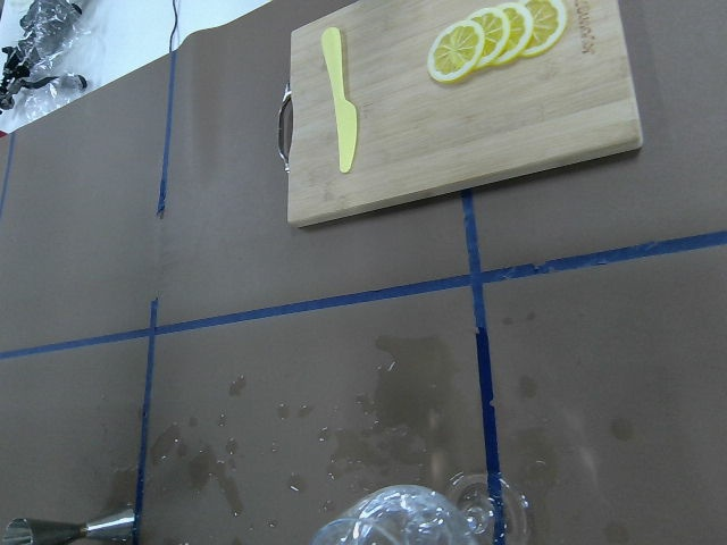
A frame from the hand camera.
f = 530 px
In terms of distance to the camera, between the spot at pixel column 521, row 325 and the spot at pixel column 417, row 82 the larger belongs to the spot at pixel column 417, row 82.
In terms of distance to the camera, between the spot at pixel column 393, row 333 and the spot at pixel column 258, row 135 the larger belongs to the spot at pixel column 258, row 135.
From the spot at pixel column 498, row 476 to the spot at pixel column 549, row 326 it is 122 millimeters.
The camera sees the spot at pixel column 498, row 476 at a depth of 404 millimeters.
Relative to the camera, the spot at pixel column 520, row 240 sits at a depth of 437 millimeters.
Seen from the camera, the spot at pixel column 549, row 326 lies at a depth of 411 millimeters.
From the spot at pixel column 520, row 240 to the spot at pixel column 393, row 333 it is 138 millimeters.
The distance from the spot at pixel column 258, row 135 to the spot at pixel column 417, row 82 is 211 millimeters.
